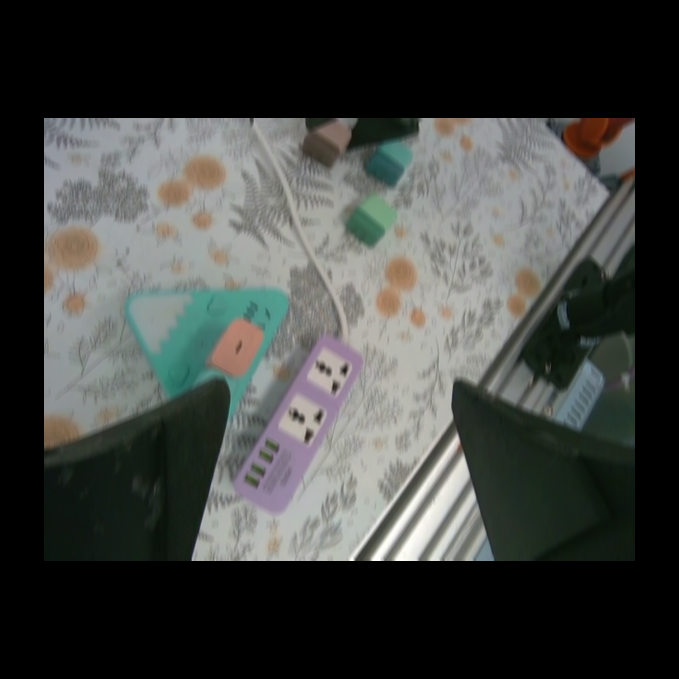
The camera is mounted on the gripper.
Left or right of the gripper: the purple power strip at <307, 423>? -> left
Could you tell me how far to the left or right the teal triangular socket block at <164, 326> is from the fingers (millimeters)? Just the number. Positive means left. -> 141
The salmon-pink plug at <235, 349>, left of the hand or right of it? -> left
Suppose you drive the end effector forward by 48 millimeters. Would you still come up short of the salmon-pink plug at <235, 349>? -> yes
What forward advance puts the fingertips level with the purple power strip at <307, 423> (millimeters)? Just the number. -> 67
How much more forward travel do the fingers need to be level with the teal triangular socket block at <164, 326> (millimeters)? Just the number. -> 112
